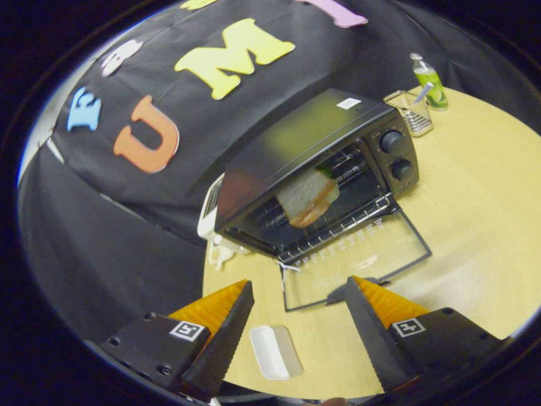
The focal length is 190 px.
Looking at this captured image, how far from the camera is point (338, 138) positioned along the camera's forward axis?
210 mm

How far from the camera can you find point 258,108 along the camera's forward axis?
599 millimetres

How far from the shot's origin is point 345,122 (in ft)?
0.72

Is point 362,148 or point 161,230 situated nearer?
point 362,148

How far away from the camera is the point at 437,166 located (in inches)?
10.27

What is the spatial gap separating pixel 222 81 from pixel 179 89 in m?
0.17

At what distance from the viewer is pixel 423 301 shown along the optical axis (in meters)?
0.16

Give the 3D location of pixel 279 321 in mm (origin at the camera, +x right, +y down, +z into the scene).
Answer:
(7, 274, 308)

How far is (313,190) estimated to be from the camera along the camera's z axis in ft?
1.00

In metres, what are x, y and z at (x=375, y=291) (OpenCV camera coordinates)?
(0.070, 0.071, 0.100)

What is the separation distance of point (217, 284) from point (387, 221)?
509mm

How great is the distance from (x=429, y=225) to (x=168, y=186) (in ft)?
2.95

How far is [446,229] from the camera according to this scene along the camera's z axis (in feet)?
0.65

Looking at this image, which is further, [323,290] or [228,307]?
[323,290]

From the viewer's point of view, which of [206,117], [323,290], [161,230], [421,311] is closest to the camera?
[421,311]

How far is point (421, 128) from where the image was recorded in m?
0.31

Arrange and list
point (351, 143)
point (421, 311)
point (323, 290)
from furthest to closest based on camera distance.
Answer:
1. point (323, 290)
2. point (351, 143)
3. point (421, 311)

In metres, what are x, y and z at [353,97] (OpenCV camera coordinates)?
(0.136, -0.214, 0.254)

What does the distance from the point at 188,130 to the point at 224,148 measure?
171mm

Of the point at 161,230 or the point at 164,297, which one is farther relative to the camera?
the point at 161,230

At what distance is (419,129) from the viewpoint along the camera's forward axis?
31.9 cm

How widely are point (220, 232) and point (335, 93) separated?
38.0 centimetres

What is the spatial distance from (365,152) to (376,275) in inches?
8.70
